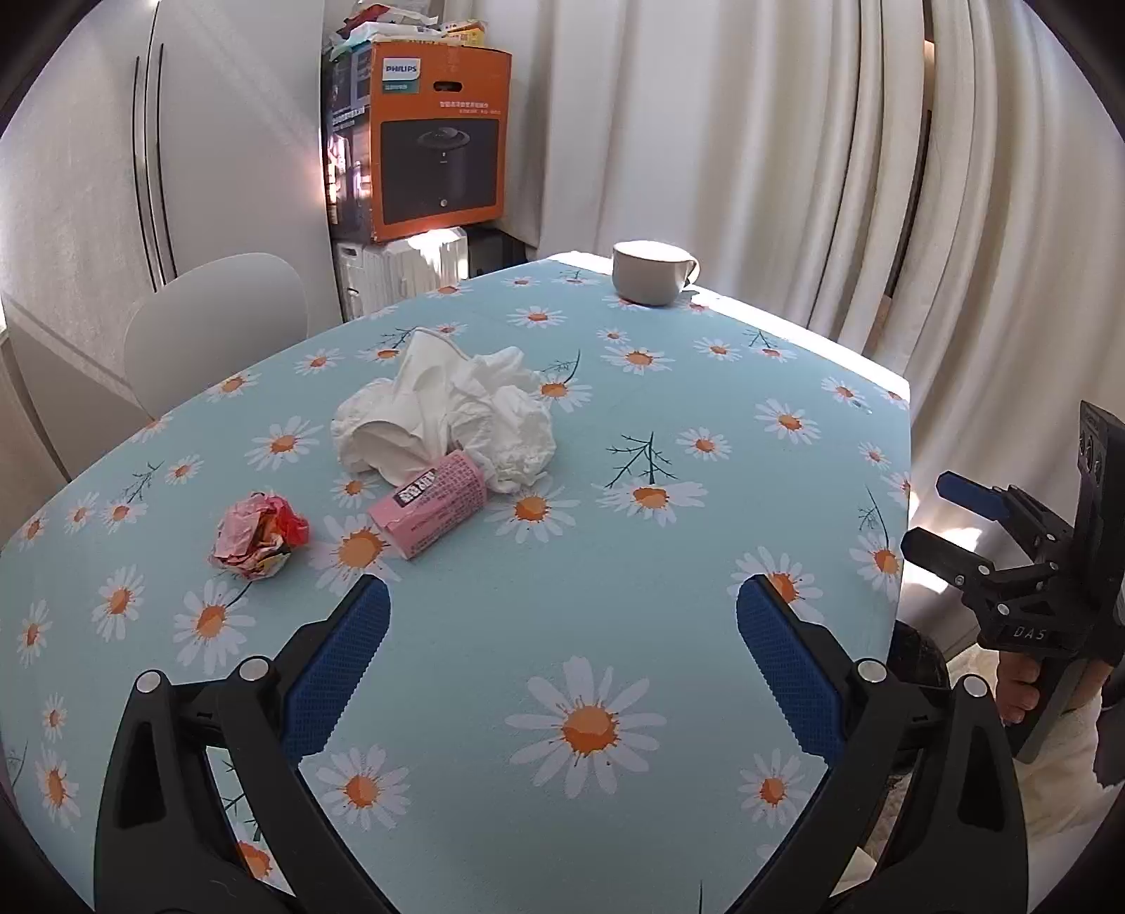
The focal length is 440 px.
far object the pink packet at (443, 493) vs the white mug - The white mug.
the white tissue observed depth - 24.6 cm.
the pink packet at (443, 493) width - 3.4 cm.
